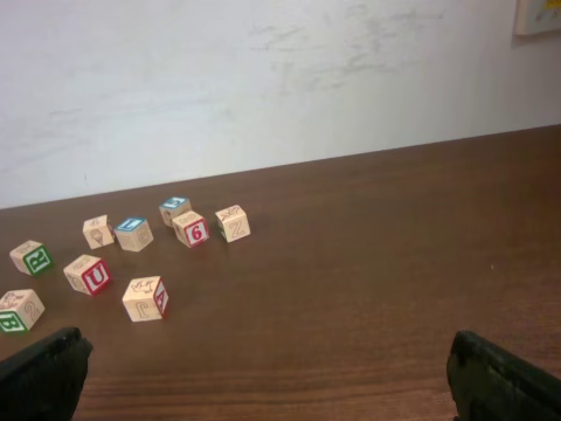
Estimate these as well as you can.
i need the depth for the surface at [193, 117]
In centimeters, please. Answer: 59.2 cm.
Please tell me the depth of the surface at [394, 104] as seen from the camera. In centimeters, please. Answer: 59.0 cm.
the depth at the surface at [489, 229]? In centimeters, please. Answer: 40.5 cm.
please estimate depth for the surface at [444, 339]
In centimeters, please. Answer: 29.4 cm.
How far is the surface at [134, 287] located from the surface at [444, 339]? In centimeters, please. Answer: 27.4 cm.
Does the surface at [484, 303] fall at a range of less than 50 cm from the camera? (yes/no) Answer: Yes.
